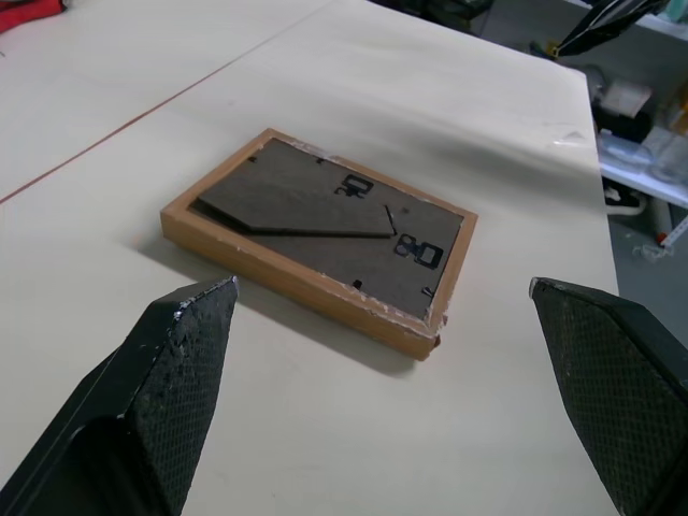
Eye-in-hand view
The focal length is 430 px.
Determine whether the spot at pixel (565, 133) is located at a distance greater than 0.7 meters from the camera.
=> No
